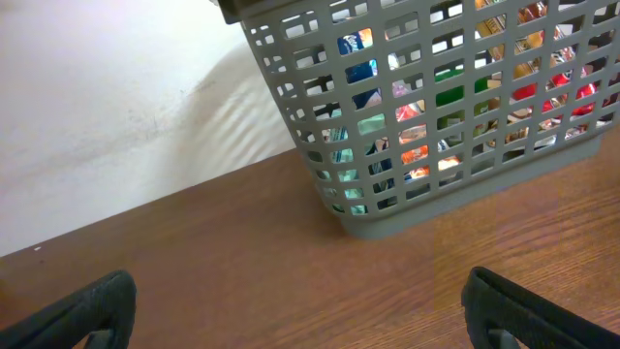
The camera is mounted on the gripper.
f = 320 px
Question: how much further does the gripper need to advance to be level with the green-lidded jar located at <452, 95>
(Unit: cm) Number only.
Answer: 20.9

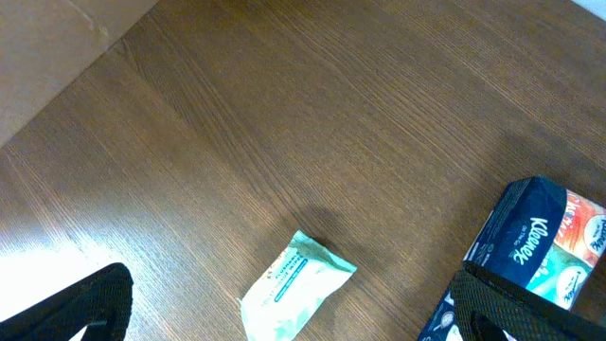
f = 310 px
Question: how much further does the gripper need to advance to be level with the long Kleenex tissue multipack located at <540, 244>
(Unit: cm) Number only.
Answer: 13.4

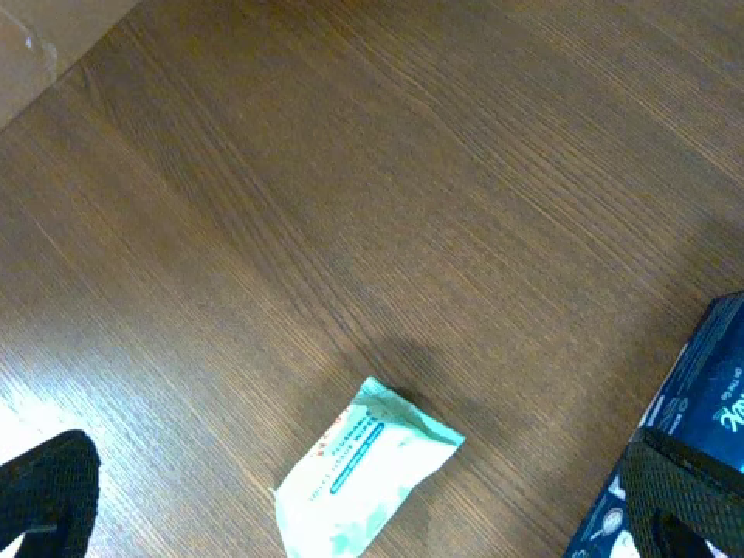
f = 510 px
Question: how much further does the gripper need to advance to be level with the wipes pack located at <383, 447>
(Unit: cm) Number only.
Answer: 14.6

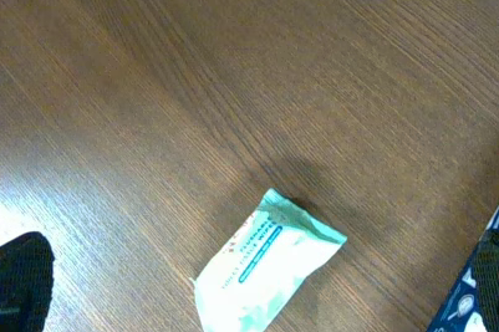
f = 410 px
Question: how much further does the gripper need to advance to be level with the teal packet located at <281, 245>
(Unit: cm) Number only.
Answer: 14.6

